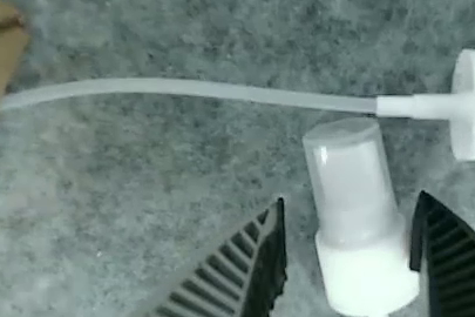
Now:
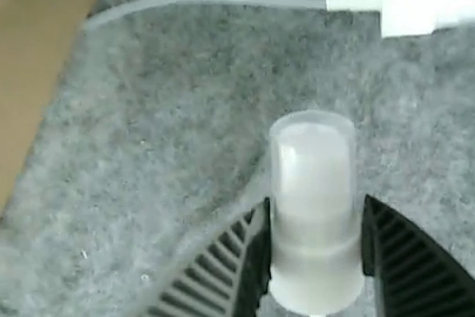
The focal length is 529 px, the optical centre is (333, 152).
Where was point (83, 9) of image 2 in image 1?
out of view
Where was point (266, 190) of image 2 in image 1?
hidden
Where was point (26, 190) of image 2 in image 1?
out of view
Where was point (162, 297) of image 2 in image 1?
on the gripper
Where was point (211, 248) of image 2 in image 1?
on the gripper
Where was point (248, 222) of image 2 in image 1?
on the gripper
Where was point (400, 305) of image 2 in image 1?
on the gripper
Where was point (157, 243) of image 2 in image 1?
out of view
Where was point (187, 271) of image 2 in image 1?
on the gripper
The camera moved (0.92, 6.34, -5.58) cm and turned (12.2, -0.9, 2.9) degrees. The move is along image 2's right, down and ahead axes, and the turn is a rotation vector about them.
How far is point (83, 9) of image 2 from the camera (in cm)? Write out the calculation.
Same point in image 1: out of view, so can't triangulate
Depth ≈ 17.6 cm
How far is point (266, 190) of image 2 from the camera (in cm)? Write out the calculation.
Same point in image 1: hidden, so can't triangulate
Depth ≈ 19.0 cm
